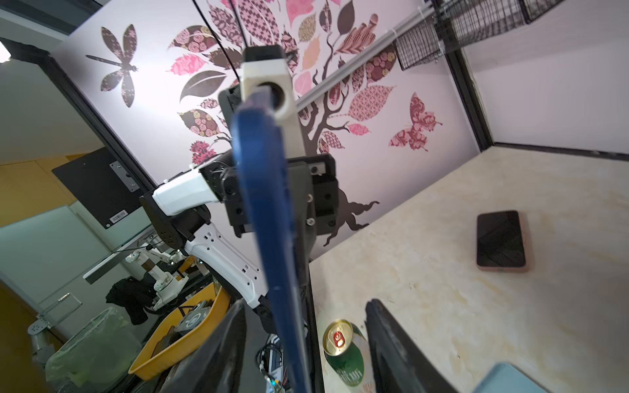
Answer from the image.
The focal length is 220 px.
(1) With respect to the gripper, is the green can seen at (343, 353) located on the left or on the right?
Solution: Looks like right.
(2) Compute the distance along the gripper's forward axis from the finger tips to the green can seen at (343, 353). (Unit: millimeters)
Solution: 124mm.
